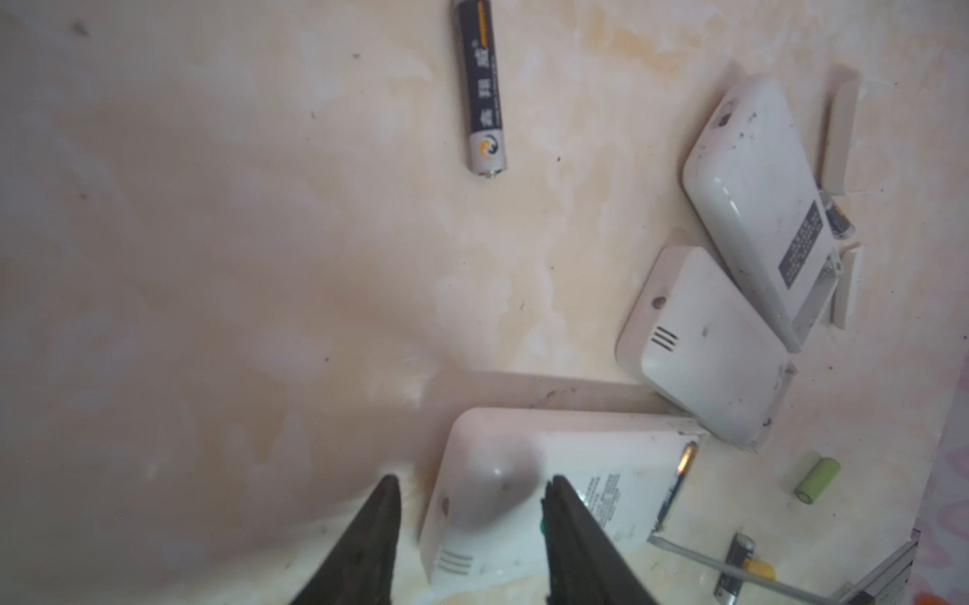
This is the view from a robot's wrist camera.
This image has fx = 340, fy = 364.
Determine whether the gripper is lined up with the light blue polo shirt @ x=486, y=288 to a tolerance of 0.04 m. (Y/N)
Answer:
Light blue polo shirt not visible.
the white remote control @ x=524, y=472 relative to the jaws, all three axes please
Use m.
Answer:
0.016 m to the right / 0.003 m up / 0.005 m forward.
